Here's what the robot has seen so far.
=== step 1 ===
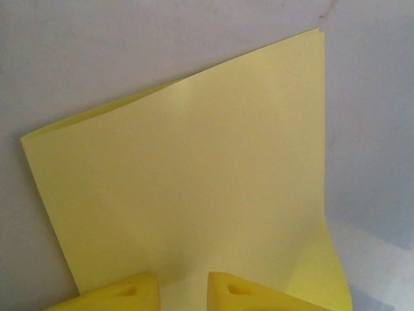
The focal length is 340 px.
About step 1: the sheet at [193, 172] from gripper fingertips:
1.3 in
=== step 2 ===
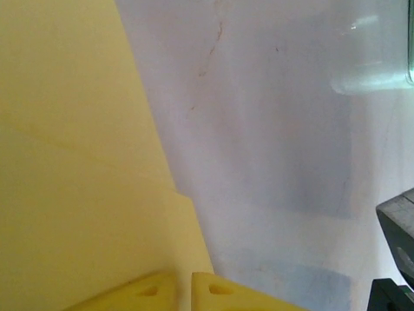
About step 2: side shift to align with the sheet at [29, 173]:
1.2 in left
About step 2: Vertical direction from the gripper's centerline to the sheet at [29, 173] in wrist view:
up
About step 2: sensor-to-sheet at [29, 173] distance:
2.7 in
